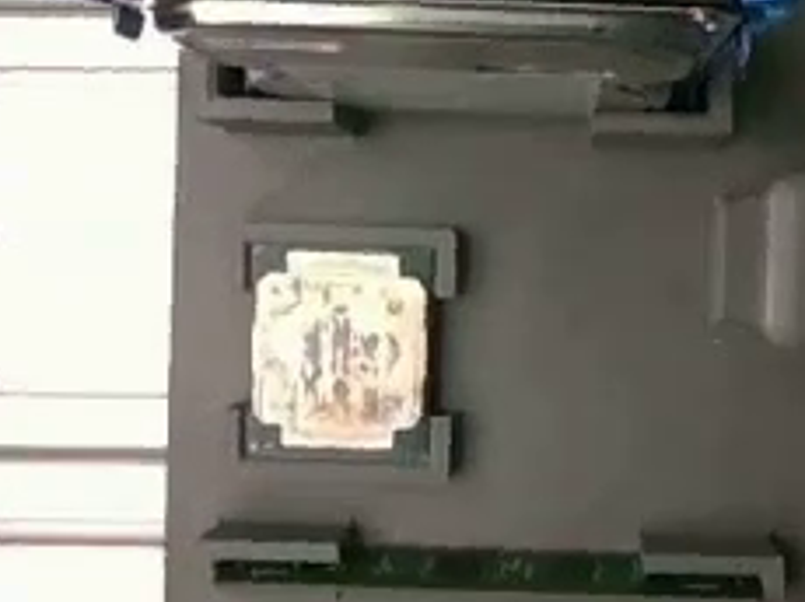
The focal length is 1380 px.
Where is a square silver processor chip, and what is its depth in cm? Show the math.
Pixel: (344, 320)
Endpoints: (337, 449), (343, 253)
Size in pixels = sqrt((343 - 337)^2 + (449 - 253)^2) = 196 px
Actual size: about 4.9 cm
Distance = focal length * actual size / size in pixels = 1380 * 4.9 / 196 = 34.5 cm
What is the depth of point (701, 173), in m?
0.358
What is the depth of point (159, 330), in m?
0.364
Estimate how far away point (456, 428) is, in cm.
35.8
